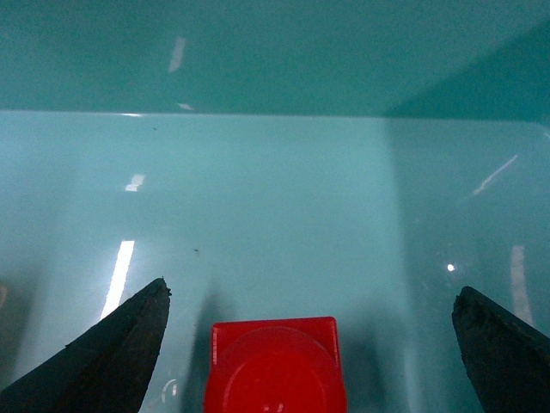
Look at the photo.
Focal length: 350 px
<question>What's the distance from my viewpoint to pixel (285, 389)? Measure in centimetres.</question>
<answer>About 6.6 centimetres.</answer>
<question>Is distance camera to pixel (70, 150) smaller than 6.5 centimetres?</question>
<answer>No.</answer>
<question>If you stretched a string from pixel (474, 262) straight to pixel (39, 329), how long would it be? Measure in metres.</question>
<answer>About 0.162 metres.</answer>
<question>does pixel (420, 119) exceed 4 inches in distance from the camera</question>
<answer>Yes.</answer>
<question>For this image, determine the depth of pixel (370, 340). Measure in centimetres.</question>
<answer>About 12.2 centimetres.</answer>
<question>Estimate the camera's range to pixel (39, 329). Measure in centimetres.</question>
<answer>About 12.3 centimetres.</answer>
